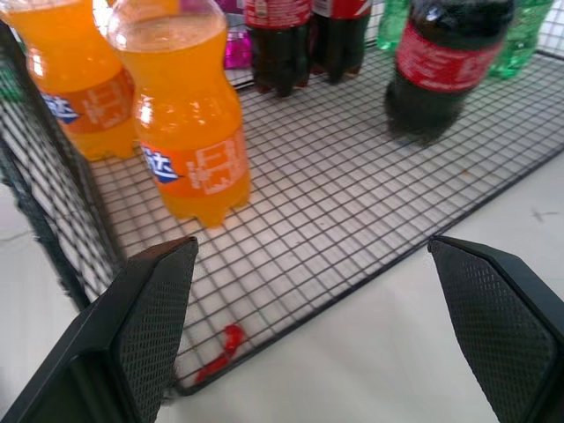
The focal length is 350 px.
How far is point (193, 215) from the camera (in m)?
0.23
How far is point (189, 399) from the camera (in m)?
0.16
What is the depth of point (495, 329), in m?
0.07
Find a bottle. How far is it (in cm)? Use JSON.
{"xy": [169, 41], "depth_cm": 15.8}
